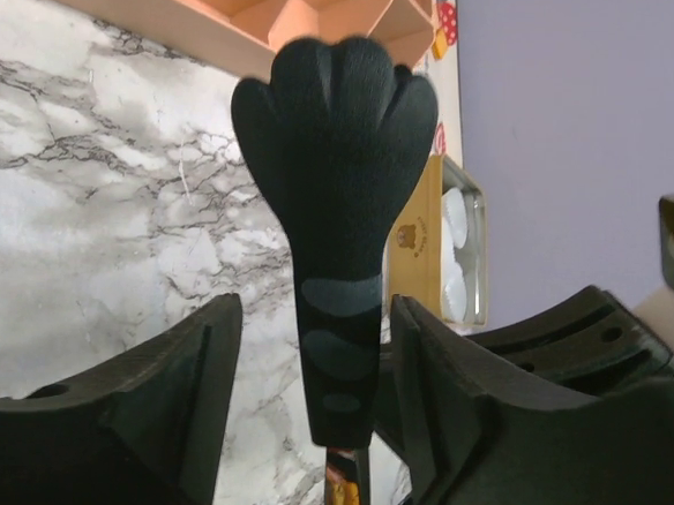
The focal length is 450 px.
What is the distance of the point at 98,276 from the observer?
213mm

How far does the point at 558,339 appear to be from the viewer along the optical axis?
0.18 m

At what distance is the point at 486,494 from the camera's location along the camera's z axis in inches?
2.59

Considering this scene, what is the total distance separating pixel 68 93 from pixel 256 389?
202 millimetres

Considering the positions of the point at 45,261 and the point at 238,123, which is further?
the point at 45,261

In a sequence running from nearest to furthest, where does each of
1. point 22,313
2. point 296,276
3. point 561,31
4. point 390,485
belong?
1. point 296,276
2. point 22,313
3. point 390,485
4. point 561,31

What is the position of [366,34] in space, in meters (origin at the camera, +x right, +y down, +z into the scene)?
(0.021, -0.154, 0.316)

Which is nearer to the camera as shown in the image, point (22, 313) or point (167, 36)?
point (22, 313)

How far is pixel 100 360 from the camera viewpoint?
211mm

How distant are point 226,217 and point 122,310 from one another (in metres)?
0.09

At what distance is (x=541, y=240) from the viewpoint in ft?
2.34

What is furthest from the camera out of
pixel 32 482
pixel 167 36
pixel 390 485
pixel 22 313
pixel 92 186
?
pixel 390 485

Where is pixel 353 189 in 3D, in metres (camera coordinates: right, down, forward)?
(0.004, -0.014, 0.100)

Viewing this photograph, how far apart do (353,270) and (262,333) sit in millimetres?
210

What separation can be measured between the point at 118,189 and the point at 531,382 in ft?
0.69

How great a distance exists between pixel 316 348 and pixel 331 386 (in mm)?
15

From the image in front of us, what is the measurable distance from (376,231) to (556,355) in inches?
4.02

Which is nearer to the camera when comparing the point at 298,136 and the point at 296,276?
the point at 298,136

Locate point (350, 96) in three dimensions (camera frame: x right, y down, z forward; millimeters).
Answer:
(3, -31, 89)

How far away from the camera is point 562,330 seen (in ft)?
0.59

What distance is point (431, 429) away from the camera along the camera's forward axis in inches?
3.65

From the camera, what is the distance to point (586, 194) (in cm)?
68.1

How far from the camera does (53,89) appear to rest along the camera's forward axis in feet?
0.65
